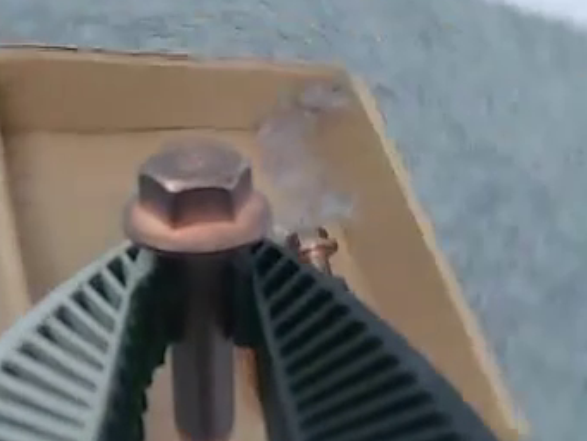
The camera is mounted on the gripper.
Operator: Distance, the surface at <210, 243> to the surface at <250, 57>?
a) 26 cm
b) 41 cm
Robot: a
Operator: The surface at <250, 57> closer than the surface at <188, 242>?
a) Yes
b) No
Robot: b
Operator: how far is the surface at <9, 440> from the surface at <93, 407> in real life
Report lengths in centimetres. Roughly is fine.
Robot: 1 cm
Operator: Now find how far the surface at <16, 379> is from the surface at <188, 242>.
a) 5 cm
b) 3 cm
Robot: b
Operator: Could you check which is nearer to the camera, the surface at <322, 166> or the surface at <210, 243>?
a) the surface at <322, 166>
b) the surface at <210, 243>
Robot: b
Operator: Guess how far the surface at <9, 440> is from the lens.
a) 86 cm
b) 19 cm
c) 9 cm
d) 40 cm
Robot: c
Operator: I want to know how far the surface at <16, 379> is from the camera.
a) 10 cm
b) 17 cm
Robot: a
Operator: Give me the range from the camera to the surface at <93, 407>.
a) 9 cm
b) 2 cm
c) 4 cm
d) 19 cm
Robot: a
